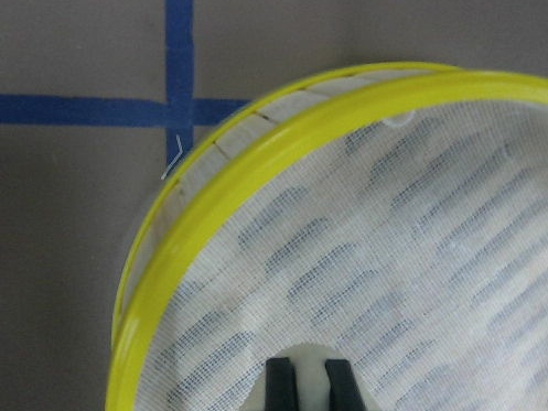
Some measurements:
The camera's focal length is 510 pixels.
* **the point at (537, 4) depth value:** 20.6 cm
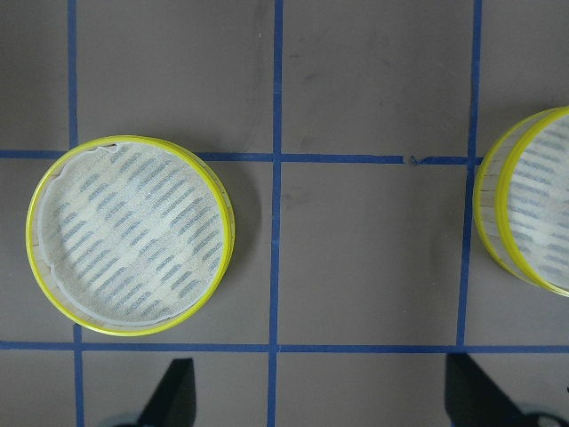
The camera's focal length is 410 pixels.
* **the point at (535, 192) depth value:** 48.3 cm
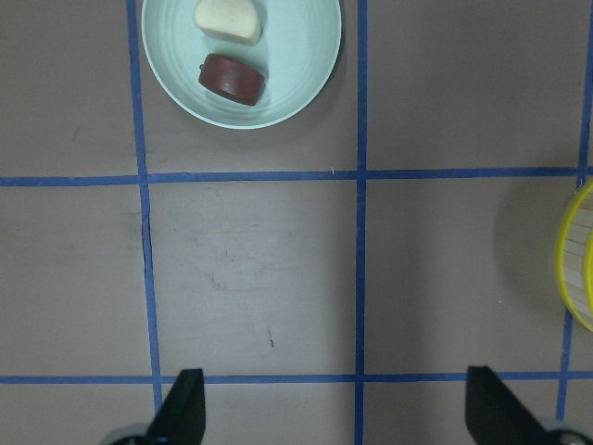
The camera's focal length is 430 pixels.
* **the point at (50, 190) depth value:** 47.9 cm
